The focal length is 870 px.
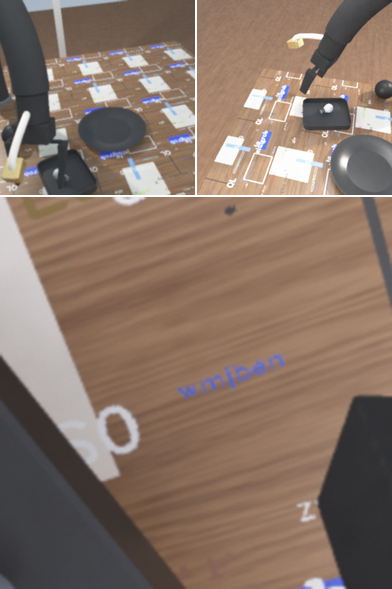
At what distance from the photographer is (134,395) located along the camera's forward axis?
209mm

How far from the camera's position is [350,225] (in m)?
0.200

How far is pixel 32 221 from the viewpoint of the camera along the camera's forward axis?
0.188 m

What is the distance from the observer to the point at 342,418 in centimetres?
22.0
